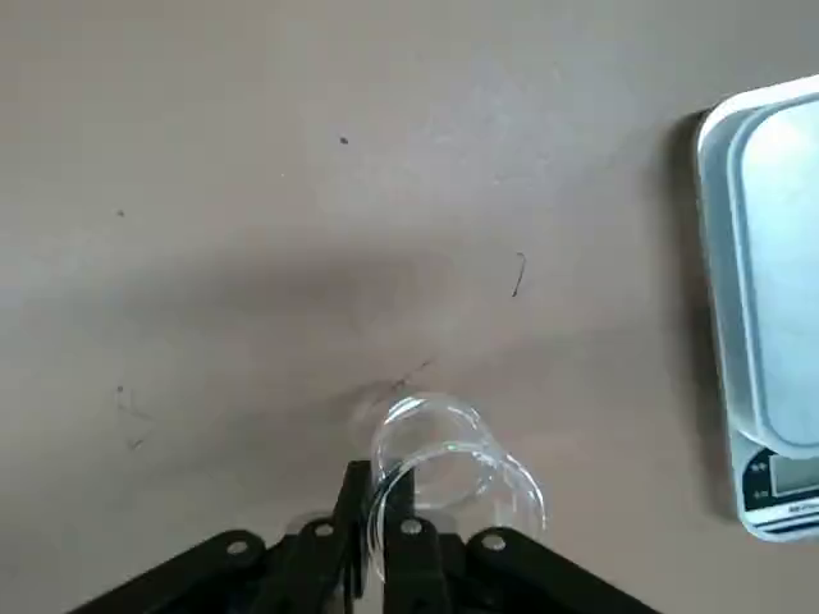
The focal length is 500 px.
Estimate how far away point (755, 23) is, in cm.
20.6
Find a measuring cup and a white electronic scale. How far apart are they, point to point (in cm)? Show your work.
Measuring cup: pixel (442, 479), depth ~ 22.4 cm
White electronic scale: pixel (764, 308), depth ~ 19.5 cm
Gap in the image plane ~ 14.8 cm
Depth gap = 22.4 - 19.5 = 2.9 cm
Straight-line distance = sqrt(gap in the image plane**2 + depth gap**2) = sqrt(14.8**2 + 2.9**2) = 15.1 cm
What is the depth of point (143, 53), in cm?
20.3
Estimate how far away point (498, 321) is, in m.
0.229
